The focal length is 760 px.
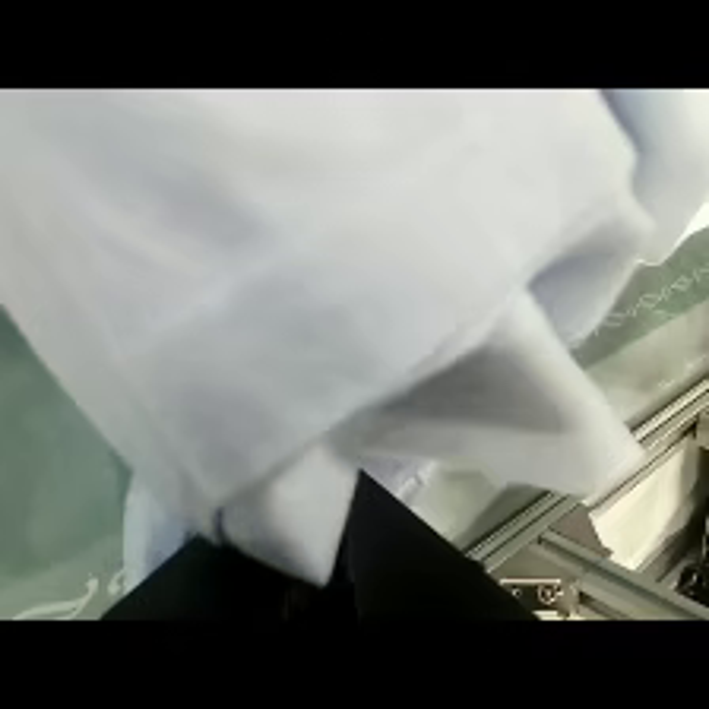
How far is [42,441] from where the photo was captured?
0.176 metres

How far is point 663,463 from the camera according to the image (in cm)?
44.2

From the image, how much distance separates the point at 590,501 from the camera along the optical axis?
0.375 meters

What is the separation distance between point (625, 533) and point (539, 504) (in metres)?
0.122

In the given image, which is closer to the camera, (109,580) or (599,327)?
(109,580)

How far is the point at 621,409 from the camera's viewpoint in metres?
0.394

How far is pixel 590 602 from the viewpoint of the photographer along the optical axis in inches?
11.90

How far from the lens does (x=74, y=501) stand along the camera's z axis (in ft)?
0.614

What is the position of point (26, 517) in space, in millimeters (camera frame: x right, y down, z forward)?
(-72, 36, 179)

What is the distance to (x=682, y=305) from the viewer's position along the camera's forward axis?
1.344ft

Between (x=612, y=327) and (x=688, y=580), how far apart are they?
9.67 inches

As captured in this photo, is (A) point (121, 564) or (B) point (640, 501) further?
(B) point (640, 501)

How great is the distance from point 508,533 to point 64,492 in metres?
0.203

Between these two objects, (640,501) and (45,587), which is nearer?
(45,587)

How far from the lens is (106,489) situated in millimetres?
193

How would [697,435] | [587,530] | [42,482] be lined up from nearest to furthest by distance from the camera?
[42,482] < [587,530] < [697,435]

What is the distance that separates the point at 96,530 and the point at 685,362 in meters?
0.358

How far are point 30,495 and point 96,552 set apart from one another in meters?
0.027

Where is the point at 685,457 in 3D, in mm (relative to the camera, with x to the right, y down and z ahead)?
(216, 55, 462)

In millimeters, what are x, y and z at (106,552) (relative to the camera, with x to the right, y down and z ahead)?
(-58, 48, 198)

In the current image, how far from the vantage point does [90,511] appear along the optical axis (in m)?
0.191

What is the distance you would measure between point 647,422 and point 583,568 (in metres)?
0.136

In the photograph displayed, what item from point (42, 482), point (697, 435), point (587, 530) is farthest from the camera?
point (697, 435)
